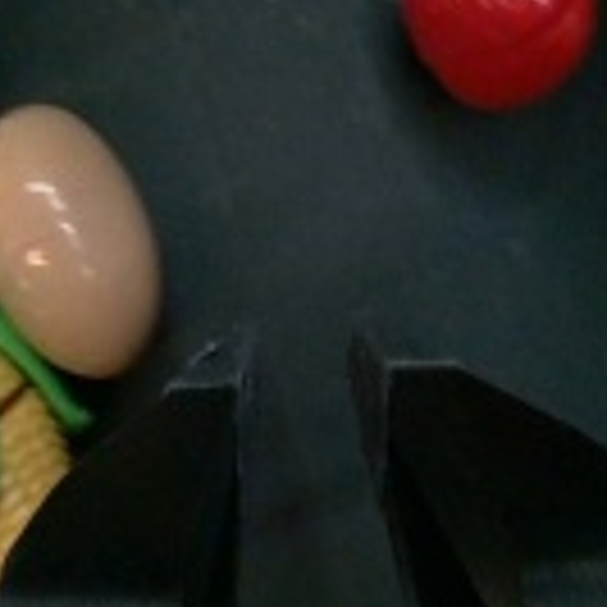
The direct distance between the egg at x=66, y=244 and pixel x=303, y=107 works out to 77 mm.
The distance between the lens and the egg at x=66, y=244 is 173 mm.
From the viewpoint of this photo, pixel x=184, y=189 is 208 mm away.
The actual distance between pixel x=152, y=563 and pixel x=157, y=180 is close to 145 mm.
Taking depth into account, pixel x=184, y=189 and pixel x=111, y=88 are 32 mm apart.
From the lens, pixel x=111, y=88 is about 208 mm away.
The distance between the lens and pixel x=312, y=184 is 210 mm.
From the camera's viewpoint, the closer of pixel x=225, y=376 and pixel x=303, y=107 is pixel x=225, y=376.
